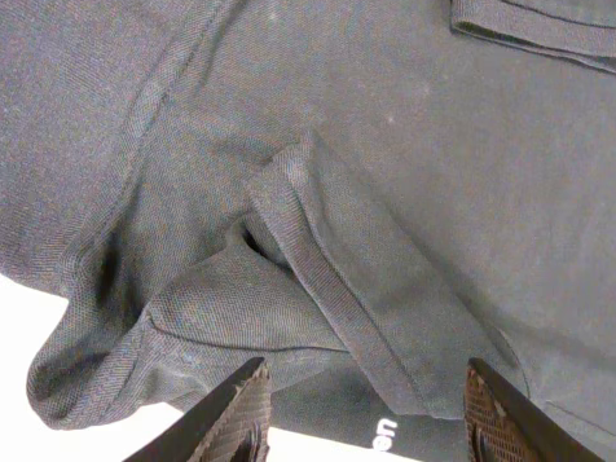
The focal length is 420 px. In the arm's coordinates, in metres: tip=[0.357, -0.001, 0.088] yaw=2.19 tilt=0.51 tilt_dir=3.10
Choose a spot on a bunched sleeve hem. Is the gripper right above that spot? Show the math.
Bunched sleeve hem: pixel (333, 273)
Where the gripper would land: (306, 303)
Gap right in the image ≈ 0.014 m
Gap up in the image ≈ 0.010 m
Image right, in the arm's axes = (cos(yaw), sin(yaw)) = (cos(2.19), sin(2.19)) = (-0.580, 0.814)
Image up, in the arm's axes = (-sin(yaw), cos(yaw)) = (-0.814, -0.580)
Move = gap right * image right + gap up * image up = 0.014 * (-0.580, 0.814) + 0.010 * (-0.814, -0.580) = (-0.016, 0.006) m
Goal = tip + move = (0.357, -0.001) + (-0.016, 0.006) = (0.341, 0.005) m
Distance to move = sqrt((-0.016)^2 + 0.006^2) = 0.017 m
Lined up (within 0.02 m)? 0.017 < 0.02, so yes
